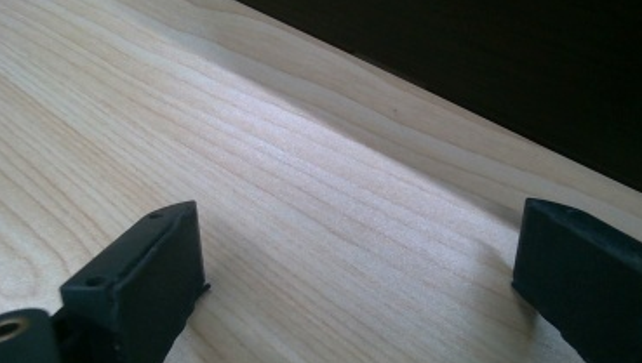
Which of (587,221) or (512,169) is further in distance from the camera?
(512,169)

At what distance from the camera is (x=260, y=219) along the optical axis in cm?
10.9

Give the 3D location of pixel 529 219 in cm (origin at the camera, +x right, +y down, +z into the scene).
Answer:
(4.5, 0.8, 8.1)

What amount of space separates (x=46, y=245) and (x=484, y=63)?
135 mm

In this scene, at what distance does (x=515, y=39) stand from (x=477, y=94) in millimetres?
23

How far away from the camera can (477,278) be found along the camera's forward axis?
0.099 metres

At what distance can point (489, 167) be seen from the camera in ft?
0.380

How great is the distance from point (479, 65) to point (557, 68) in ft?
0.068

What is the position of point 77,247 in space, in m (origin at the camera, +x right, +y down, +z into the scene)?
(-0.068, 0.019, 0.105)

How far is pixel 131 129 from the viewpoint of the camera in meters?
0.126

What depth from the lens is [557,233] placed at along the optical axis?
0.240ft

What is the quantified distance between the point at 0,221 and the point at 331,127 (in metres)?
0.102

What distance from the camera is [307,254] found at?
103mm

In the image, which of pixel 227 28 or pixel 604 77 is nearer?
pixel 604 77

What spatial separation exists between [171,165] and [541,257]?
103mm

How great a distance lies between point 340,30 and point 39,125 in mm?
108

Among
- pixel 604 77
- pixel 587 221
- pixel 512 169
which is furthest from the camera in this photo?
pixel 512 169

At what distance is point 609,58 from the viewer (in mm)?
88

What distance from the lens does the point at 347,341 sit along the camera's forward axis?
0.092m

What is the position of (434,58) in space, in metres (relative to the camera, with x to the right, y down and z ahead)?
(0.036, -0.039, 0.120)

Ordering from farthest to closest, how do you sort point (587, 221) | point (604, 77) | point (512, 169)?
point (512, 169), point (604, 77), point (587, 221)

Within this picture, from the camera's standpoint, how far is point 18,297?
0.098 meters

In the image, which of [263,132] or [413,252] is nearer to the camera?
[413,252]
